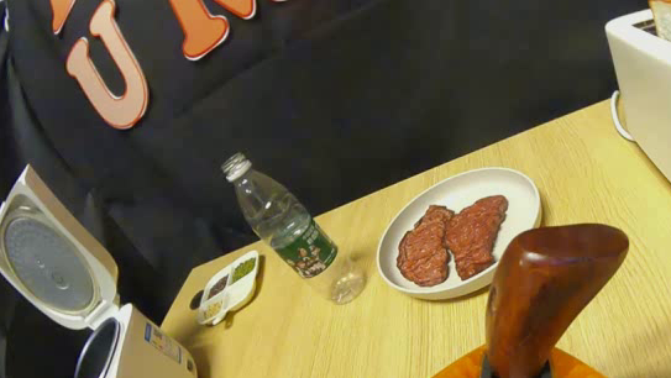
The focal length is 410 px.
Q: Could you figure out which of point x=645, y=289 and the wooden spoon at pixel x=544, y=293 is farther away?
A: Point x=645, y=289
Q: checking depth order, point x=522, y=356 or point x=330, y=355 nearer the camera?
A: Point x=522, y=356
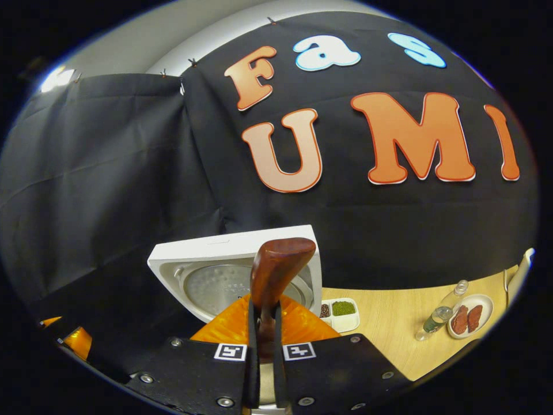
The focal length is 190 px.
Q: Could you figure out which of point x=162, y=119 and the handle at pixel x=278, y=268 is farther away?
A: Point x=162, y=119
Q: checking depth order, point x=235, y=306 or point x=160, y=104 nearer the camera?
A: Point x=235, y=306
